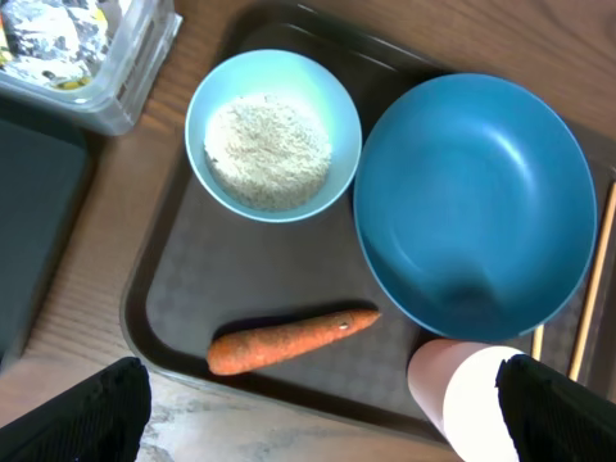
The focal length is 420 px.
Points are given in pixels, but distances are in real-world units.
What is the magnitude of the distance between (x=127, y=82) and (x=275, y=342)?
192 mm

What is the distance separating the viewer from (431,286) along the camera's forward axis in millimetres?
341

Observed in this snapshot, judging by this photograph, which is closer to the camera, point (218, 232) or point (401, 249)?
point (218, 232)

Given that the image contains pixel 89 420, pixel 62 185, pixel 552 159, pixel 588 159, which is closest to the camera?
pixel 89 420

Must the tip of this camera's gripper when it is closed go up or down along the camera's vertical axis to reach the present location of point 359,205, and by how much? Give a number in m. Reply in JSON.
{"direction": "up", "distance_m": 0.052}

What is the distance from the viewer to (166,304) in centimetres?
30.8

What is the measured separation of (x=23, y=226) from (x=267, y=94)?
0.197m

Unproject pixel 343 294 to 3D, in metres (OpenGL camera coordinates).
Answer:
(0.028, -0.050, -0.329)

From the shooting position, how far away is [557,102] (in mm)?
380

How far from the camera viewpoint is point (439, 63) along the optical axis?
0.356 metres

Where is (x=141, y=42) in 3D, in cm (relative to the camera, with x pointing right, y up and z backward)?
(-9.9, 11.2, -25.0)

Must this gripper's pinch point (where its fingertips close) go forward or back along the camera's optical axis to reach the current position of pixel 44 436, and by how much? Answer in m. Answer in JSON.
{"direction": "back", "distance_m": 0.033}

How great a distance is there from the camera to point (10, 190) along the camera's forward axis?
0.970ft

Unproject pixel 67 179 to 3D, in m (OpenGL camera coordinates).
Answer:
(-0.172, 0.037, -0.302)

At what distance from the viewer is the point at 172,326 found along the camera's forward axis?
307mm

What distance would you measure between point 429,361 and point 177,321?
0.611 feet

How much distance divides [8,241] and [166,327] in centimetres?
12.3

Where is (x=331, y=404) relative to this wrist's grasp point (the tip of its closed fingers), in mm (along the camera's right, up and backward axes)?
(17, -101, -227)

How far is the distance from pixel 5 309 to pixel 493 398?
0.328 meters

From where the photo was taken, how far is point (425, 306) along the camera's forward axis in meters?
0.321

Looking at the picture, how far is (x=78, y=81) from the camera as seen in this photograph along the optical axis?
0.782 ft

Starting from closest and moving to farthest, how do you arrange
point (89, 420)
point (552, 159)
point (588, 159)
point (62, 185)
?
point (89, 420)
point (62, 185)
point (552, 159)
point (588, 159)

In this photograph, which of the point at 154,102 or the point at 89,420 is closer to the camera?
the point at 89,420

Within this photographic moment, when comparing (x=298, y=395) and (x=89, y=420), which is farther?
(x=298, y=395)

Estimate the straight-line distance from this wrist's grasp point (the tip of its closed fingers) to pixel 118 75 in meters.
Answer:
0.211

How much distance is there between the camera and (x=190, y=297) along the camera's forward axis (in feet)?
1.020

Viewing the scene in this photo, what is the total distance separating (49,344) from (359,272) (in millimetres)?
231
